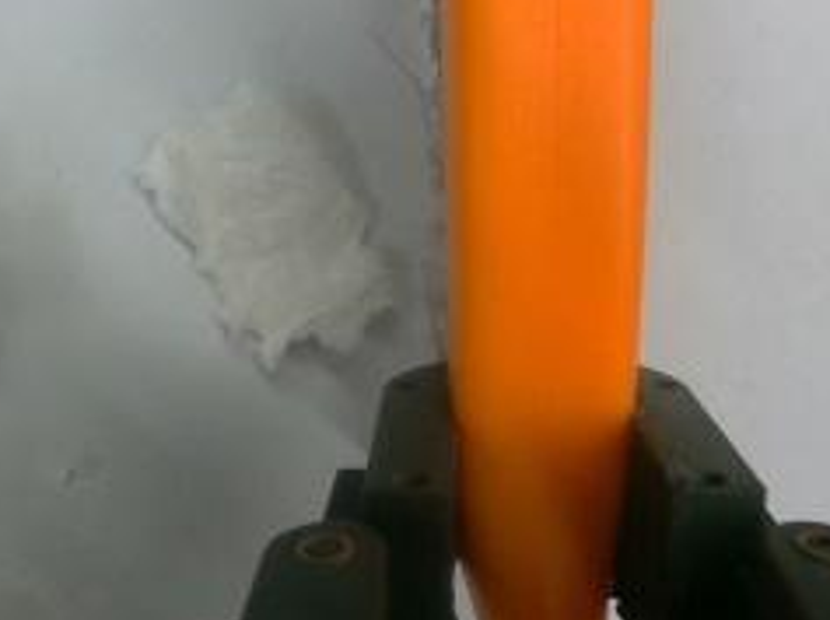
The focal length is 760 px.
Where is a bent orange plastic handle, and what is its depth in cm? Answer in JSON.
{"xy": [548, 26], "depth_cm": 7.8}
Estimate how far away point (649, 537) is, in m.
0.08
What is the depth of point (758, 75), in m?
0.18
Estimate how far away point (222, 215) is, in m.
0.15
